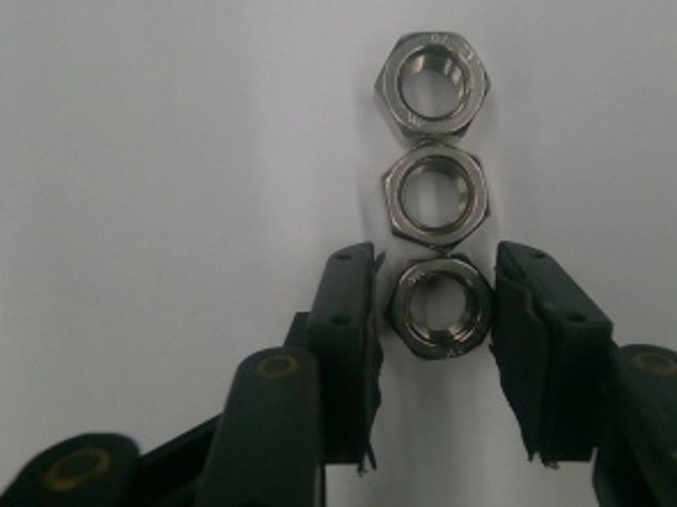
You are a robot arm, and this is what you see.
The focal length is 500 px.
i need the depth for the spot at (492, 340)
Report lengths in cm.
10.7 centimeters.

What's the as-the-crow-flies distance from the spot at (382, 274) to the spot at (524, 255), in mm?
They're about 35 millimeters apart.

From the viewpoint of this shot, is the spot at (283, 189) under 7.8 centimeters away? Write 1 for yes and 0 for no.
0

